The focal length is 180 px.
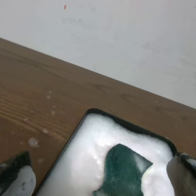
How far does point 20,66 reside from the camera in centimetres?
49.8

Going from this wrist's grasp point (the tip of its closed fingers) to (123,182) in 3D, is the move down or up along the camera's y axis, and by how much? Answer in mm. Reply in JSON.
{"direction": "down", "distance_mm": 87}

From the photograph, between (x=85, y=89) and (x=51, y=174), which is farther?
(x=85, y=89)

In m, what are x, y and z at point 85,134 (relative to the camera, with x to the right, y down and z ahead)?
(-0.021, 0.063, 0.310)

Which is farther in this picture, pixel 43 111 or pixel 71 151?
pixel 43 111

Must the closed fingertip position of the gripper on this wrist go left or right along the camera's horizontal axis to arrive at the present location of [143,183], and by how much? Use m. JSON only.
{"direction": "right", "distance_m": 0.067}

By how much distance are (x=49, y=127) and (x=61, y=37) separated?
1.184 ft

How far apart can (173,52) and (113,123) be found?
35.2 cm

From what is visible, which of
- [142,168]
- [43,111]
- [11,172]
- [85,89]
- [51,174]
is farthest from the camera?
[85,89]

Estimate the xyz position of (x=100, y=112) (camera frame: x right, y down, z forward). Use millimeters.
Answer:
(4, 29, 362)

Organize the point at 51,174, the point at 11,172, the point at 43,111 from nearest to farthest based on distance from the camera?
the point at 11,172 → the point at 51,174 → the point at 43,111

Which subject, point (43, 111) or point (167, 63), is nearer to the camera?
point (43, 111)

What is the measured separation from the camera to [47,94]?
16.85 inches

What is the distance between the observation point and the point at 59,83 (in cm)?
48.8

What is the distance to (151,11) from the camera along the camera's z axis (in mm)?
512

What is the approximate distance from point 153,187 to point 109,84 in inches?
14.59

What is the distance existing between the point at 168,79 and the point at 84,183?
1.594ft

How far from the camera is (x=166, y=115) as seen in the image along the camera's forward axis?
0.524 metres

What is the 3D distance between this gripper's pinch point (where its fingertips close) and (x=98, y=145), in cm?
21.2

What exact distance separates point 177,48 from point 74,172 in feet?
1.609

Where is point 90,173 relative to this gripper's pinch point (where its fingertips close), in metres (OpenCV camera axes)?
(-0.012, 0.074, 0.157)

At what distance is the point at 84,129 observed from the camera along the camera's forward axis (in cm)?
31.7

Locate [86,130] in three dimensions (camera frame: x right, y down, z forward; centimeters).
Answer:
(-2.0, 5.8, 31.7)

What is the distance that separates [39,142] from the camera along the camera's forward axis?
304mm

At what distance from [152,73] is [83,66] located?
0.239 meters

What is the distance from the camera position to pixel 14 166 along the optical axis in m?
0.080

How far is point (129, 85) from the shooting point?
62.4 cm
